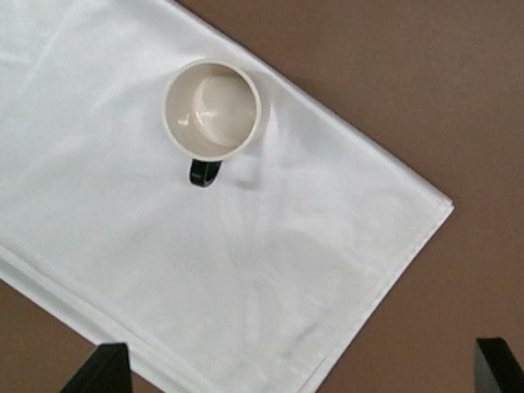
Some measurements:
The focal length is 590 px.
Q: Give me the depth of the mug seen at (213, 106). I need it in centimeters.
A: Roughly 62.1 centimeters
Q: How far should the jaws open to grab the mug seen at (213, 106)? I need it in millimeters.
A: Roughly 101 millimeters
